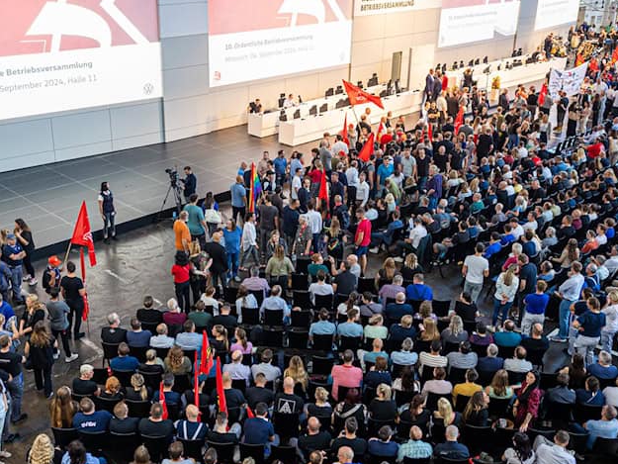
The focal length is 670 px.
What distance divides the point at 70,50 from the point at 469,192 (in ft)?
36.3

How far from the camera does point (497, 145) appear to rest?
62.5 ft

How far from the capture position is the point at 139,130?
65.4 ft

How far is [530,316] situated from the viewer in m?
10.7

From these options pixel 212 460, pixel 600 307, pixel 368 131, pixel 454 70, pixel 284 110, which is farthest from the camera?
pixel 454 70

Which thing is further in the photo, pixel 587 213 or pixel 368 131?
pixel 368 131

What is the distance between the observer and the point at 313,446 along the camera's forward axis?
23.7 ft

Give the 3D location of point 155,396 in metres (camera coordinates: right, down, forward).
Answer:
(-1.95, 2.09, 8.34)

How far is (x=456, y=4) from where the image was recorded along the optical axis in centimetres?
2914

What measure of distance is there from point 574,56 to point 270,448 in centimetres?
3181

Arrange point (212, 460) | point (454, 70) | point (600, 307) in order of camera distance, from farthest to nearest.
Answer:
1. point (454, 70)
2. point (600, 307)
3. point (212, 460)

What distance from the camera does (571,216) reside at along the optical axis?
1311 cm

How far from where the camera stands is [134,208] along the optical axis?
611 inches

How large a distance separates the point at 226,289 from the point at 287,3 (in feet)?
47.3

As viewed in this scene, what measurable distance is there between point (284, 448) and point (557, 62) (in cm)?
2891

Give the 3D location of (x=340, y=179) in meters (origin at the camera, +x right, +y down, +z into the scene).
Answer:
(0.69, -1.17, 15.01)

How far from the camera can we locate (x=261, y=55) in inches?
873

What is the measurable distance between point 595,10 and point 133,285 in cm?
4077

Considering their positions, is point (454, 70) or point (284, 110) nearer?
point (284, 110)

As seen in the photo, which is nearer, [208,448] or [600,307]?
[208,448]

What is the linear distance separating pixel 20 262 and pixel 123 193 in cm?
541

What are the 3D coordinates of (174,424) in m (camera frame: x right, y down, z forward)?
(-1.53, 2.19, 7.48)

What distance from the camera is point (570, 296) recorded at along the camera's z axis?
10.9 metres
